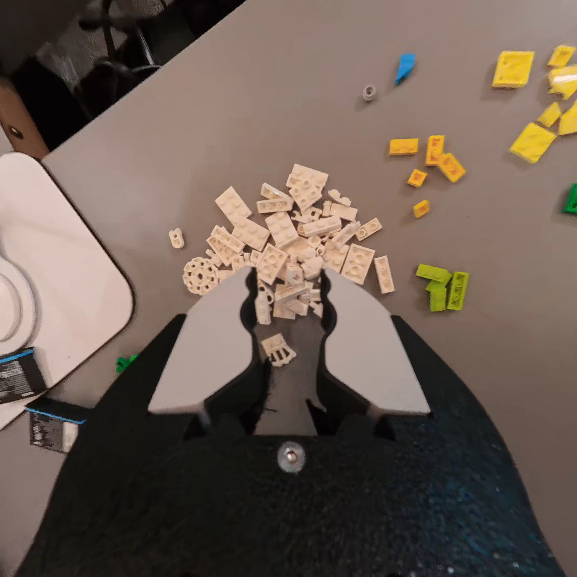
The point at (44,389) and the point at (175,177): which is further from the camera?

the point at (44,389)

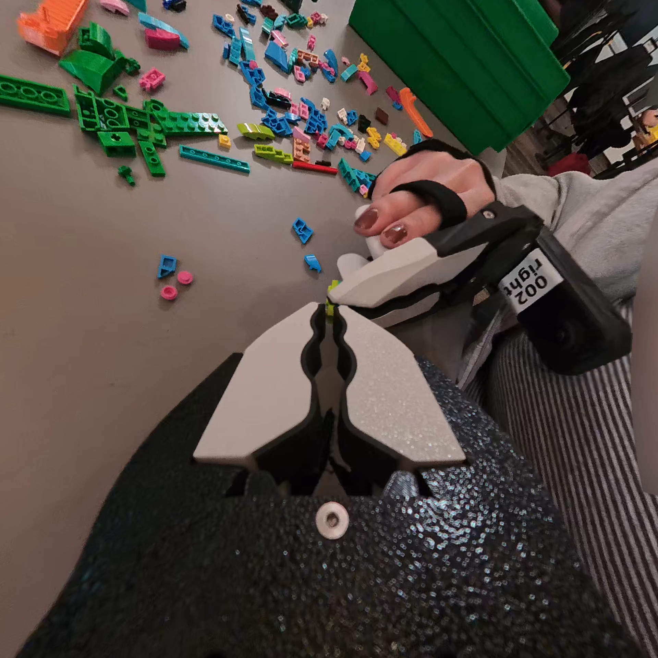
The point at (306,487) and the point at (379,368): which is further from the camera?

the point at (306,487)

